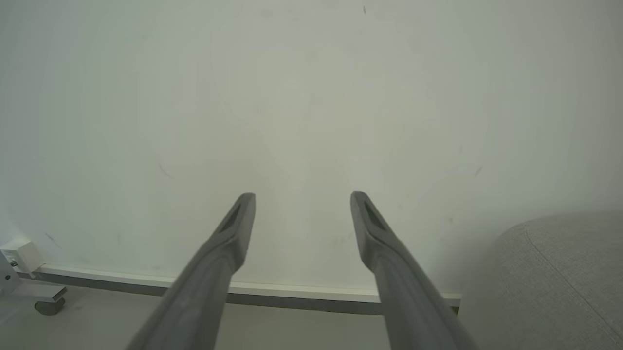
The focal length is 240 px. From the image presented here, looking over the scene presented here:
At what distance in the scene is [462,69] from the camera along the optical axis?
0.304m

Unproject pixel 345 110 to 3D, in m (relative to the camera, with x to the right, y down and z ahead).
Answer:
(0.051, -0.124, 0.352)

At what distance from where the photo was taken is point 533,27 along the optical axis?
27.1 cm

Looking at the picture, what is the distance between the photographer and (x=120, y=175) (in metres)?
0.476

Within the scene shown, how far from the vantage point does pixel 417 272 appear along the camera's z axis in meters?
0.074

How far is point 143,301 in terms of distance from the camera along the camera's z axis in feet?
1.974

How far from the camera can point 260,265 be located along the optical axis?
51.0 cm

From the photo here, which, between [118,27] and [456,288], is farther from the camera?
[456,288]

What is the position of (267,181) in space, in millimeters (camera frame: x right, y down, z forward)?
(-78, -22, 423)

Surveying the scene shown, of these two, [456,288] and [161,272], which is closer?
[456,288]

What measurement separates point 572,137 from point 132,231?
0.821m

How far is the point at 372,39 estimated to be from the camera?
309 millimetres

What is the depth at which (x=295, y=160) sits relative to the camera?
0.397 m

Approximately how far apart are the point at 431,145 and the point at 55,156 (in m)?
0.744

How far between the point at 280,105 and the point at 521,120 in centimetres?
34.1

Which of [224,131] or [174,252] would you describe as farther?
[174,252]

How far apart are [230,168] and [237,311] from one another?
0.348m

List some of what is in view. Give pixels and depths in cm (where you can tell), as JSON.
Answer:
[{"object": "baseboard", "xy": [292, 291], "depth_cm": 51.3}, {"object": "seat", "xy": [559, 271], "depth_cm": 20.8}, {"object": "small caster", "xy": [46, 306]}]
